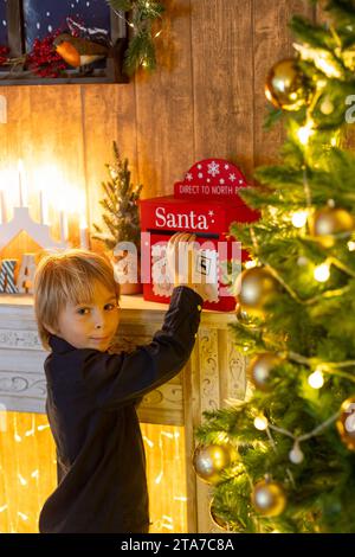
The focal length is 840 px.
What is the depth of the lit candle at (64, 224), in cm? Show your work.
Edges: (63, 210), (64, 243)
Real span ≈ 9.7 cm
Apparent span = √((64 - 63)² + (243 - 210)²) = 33 px
Distance from the camera = focal length × real span / apparent span = 840 × 9.7 / 33 = 246.9 cm
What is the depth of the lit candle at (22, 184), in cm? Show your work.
Edges: (21, 161), (22, 207)
Real span ≈ 13.9 cm
Apparent span = √((22 - 21)² + (207 - 161)²) = 46 px
Distance from the camera = focal length × real span / apparent span = 840 × 13.9 / 46 = 253.8 cm
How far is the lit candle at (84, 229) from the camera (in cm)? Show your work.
Edges: (83, 214), (84, 249)
Real span ≈ 10.2 cm
Apparent span = √((84 - 83)² + (249 - 214)²) = 35 px
Distance from the camera = focal length × real span / apparent span = 840 × 10.2 / 35 = 244.8 cm
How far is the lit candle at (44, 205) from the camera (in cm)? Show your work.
Edges: (43, 191), (44, 225)
Real span ≈ 10.0 cm
Apparent span = √((44 - 43)² + (225 - 191)²) = 34 px
Distance from the camera = focal length × real span / apparent span = 840 × 10.0 / 34 = 247.1 cm
